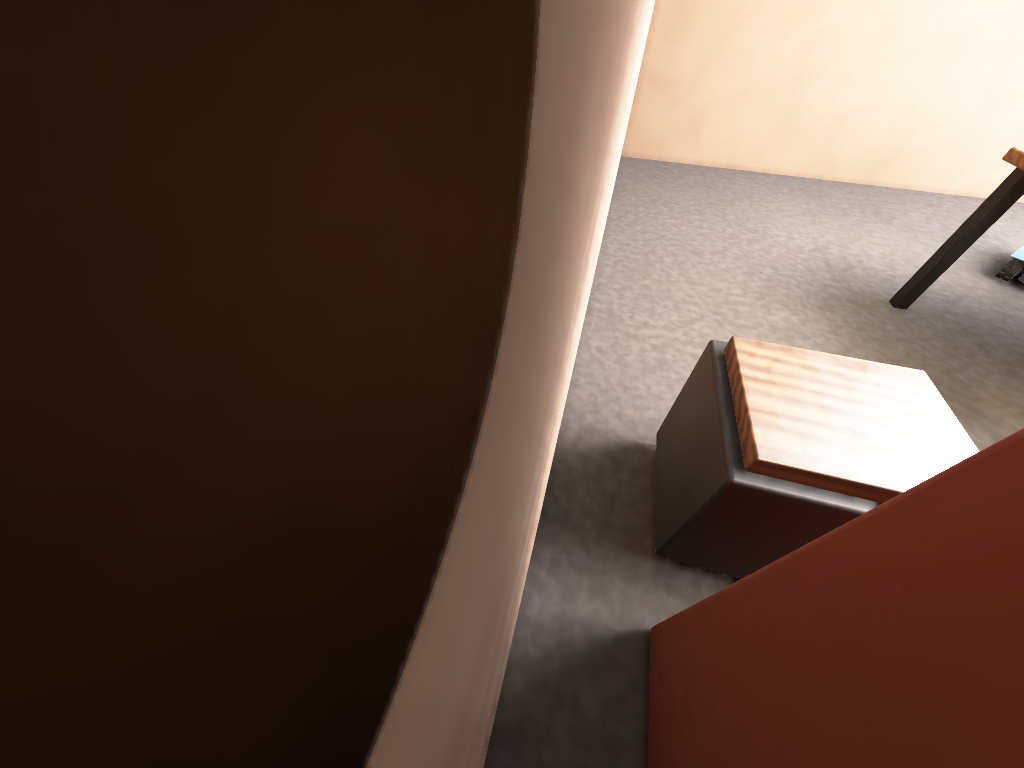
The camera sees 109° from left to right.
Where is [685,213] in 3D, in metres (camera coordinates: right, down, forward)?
(1.329, -1.306, 2.789)

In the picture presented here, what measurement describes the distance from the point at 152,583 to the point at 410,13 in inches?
9.34

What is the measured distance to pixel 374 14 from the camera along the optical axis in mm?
141

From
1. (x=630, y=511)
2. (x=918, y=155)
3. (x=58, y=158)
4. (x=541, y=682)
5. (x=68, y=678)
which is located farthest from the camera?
(x=918, y=155)

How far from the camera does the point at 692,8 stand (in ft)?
9.295

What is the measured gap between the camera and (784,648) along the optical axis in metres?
0.479

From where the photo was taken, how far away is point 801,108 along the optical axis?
3.071 m

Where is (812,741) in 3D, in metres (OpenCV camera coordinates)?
(0.335, 0.399, 0.406)

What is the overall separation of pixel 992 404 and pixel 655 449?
155.4 cm

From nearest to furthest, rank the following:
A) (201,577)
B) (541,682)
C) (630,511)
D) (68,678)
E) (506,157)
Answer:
(68,678)
(201,577)
(506,157)
(541,682)
(630,511)

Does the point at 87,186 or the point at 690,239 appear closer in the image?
the point at 87,186

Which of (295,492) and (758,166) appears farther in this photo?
(758,166)

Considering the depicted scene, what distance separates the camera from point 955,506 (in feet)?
1.040

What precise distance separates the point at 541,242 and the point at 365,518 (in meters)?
0.238

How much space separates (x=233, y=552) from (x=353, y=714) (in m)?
0.236

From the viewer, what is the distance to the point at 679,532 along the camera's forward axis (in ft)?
3.058

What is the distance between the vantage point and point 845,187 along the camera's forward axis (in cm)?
325.1

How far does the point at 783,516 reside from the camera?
759mm

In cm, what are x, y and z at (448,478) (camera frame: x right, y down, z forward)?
(-6.8, 10.1, 38.9)

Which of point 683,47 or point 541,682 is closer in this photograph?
point 541,682

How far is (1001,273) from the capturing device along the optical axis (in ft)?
7.292

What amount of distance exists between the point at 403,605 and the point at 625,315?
1.820 m

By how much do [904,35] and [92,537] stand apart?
15.407 ft
